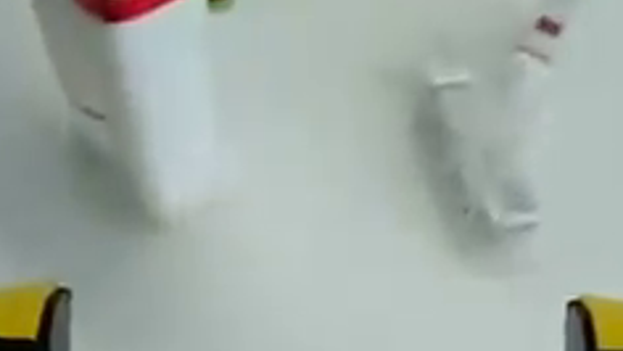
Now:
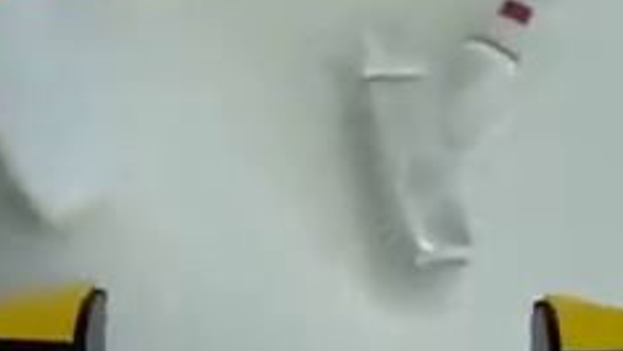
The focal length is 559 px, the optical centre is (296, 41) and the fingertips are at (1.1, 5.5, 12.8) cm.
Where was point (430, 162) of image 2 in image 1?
[496, 152]
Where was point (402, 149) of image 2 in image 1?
[473, 142]
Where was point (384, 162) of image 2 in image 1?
[458, 155]
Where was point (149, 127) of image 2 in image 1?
[243, 137]
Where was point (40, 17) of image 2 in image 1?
[194, 27]
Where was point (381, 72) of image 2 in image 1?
[447, 81]
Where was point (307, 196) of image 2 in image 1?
[391, 189]
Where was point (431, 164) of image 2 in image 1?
[497, 154]
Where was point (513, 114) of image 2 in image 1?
[554, 114]
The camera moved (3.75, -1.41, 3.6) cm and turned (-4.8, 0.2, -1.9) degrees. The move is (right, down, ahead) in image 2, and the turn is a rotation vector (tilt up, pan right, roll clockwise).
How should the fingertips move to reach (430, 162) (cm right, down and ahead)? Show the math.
Match in image 1: (496, 152)
Lens distortion: too large to triangulate
Depth: about 20.5 cm
Right of the camera: about 5.1 cm
Down from the camera: about 4.6 cm
Offset = (right, down, depth) - fingertips = (5.1, 4.6, 20.5) - (1.1, 5.5, 12.8) = (4.0, -0.9, 7.7) cm
Would the fingertips close on that exact spot? no
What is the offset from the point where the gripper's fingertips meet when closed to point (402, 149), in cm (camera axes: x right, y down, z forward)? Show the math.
Match in image 1: (473, 142)
Lens distortion: too large to triangulate
Depth: about 20.9 cm
Right of the camera: about 4.1 cm
Down from the camera: about 4.1 cm
Offset = (right, down, depth) - fingertips = (4.1, 4.1, 20.9) - (1.1, 5.5, 12.8) = (3.0, -1.4, 8.1) cm
Would the fingertips close on that exact spot? no
